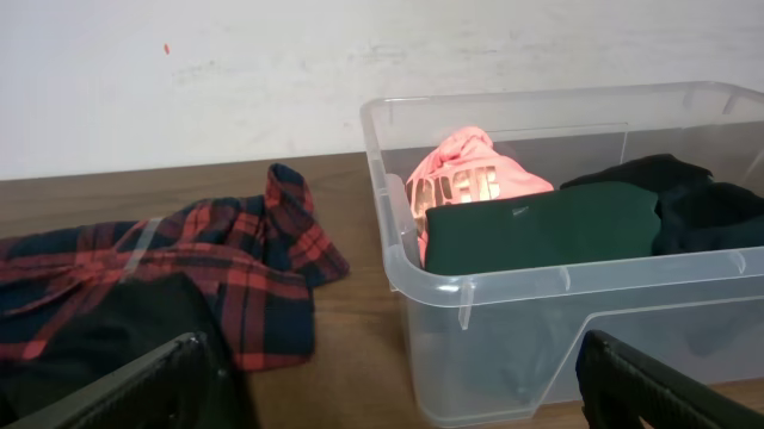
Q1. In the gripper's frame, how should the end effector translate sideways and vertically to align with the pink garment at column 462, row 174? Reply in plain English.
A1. Go 7.3 cm right and 5.5 cm down.

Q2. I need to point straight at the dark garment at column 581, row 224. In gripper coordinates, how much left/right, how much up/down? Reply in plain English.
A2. You'd move 14.1 cm right and 5.5 cm down.

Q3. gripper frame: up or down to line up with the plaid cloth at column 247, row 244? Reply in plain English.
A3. Move down.

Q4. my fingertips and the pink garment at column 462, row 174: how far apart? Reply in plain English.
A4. About 29.2 cm.

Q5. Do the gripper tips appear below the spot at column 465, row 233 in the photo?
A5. Yes.

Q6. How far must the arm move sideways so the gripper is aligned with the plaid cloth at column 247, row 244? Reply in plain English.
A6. It comes to 11.9 cm left.

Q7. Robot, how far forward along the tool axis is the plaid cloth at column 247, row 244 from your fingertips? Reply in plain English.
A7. About 22.0 cm.

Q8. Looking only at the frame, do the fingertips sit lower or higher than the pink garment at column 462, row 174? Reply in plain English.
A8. The fingertips are lower in the frame.

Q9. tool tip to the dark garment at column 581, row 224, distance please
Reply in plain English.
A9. 23.2 cm in a straight line.

